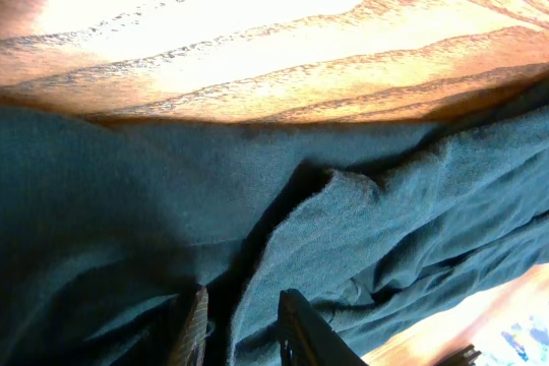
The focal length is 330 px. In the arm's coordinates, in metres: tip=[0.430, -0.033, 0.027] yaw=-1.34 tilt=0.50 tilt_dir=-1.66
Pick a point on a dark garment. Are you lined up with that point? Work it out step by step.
Dark garment: pixel (84, 217)
Going straight down, the gripper lands at: (204, 238)
Gap right in the picture ≈ -0.035 m
Gap up in the picture ≈ 0.024 m
Picture right, in the arm's axes = (cos(yaw), sin(yaw)) = (cos(-1.34), sin(-1.34)) = (0.229, -0.973)
Picture up, in the arm's axes = (-sin(yaw), cos(yaw)) = (0.973, 0.229)
Move = gap right × picture right + gap up × picture up = -0.035 × (0.229, -0.973) + 0.024 × (0.973, 0.229) = (0.015, 0.040) m
Target = tip + move = (0.430, -0.033) + (0.015, 0.040) = (0.445, 0.007) m
Distance to move = √(0.015² + 0.040²) = 0.043 m
Lined up (within 0.02 m)? 0.043 ≥ 0.02, so no
